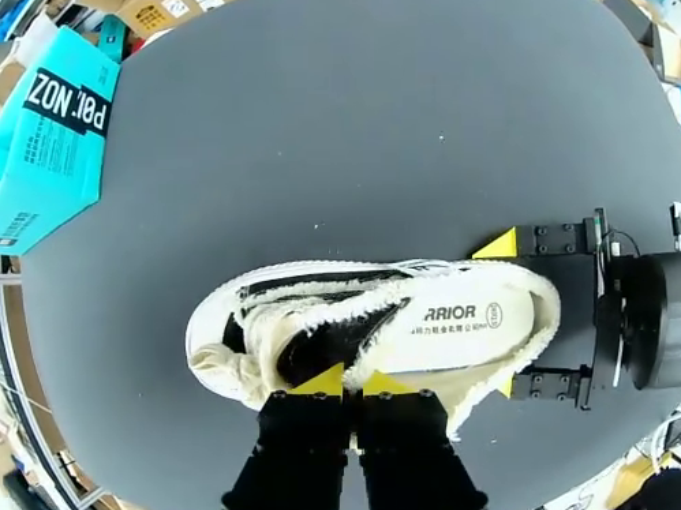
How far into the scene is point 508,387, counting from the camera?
Somewhere near 159 mm.
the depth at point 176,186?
235 mm from the camera.
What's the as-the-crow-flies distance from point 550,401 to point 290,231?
~275 mm
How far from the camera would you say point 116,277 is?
That's 243 mm.
